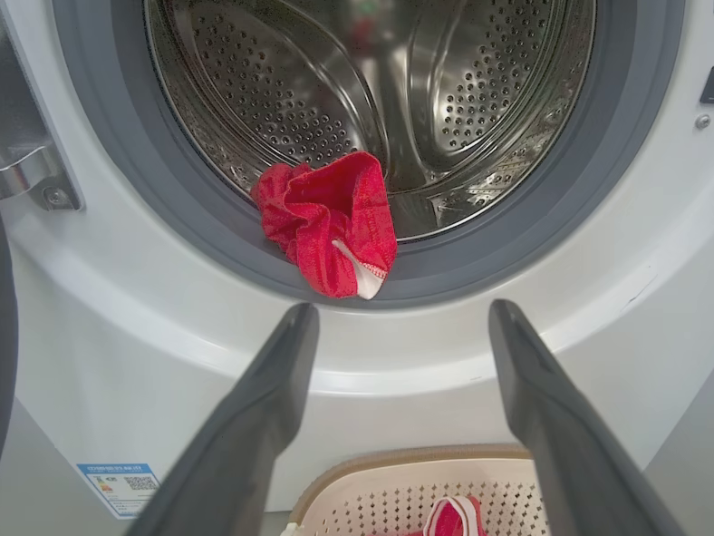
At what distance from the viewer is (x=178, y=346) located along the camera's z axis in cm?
32.6

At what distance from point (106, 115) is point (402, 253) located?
20.6 cm

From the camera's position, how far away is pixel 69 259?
29.2cm

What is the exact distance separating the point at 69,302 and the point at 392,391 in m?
0.242

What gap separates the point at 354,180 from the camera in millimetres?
301

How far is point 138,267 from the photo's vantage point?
300 mm

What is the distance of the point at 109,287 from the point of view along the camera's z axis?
30.5 centimetres

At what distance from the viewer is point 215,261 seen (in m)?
0.304

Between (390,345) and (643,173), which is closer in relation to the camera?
(643,173)

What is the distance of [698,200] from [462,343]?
19.5cm

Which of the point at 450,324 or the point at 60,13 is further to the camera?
the point at 450,324

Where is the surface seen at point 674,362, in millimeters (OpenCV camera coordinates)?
(261, 78, 335)

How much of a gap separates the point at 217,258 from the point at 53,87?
125 millimetres

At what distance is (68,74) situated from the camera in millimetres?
233

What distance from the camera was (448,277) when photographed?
0.329 m

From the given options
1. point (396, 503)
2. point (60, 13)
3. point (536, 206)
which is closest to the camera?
point (60, 13)

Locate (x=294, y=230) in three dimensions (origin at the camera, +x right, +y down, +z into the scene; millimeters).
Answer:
(-41, -24, 301)
